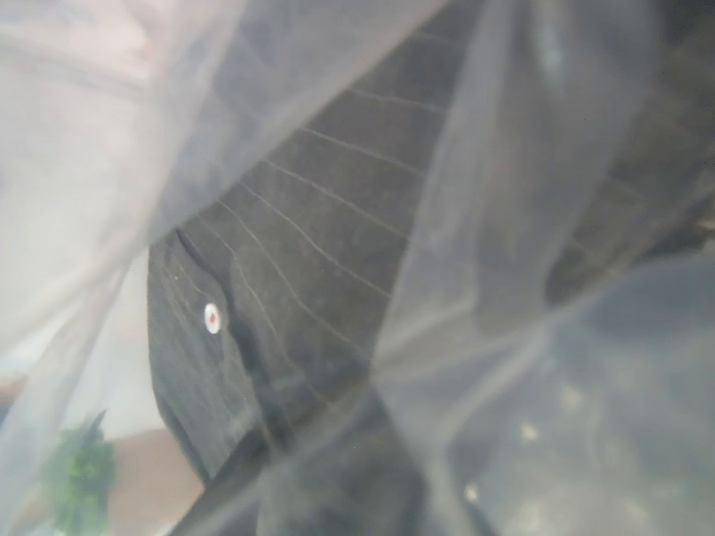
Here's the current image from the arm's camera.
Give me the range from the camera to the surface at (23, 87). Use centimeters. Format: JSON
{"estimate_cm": 44.5}
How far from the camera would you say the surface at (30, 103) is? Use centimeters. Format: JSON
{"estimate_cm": 45.0}
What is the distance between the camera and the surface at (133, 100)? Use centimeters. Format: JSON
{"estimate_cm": 54.9}
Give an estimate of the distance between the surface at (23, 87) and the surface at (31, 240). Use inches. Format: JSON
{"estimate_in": 9.4}
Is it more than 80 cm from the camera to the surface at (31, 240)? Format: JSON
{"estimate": false}
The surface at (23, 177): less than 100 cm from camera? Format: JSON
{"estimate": true}
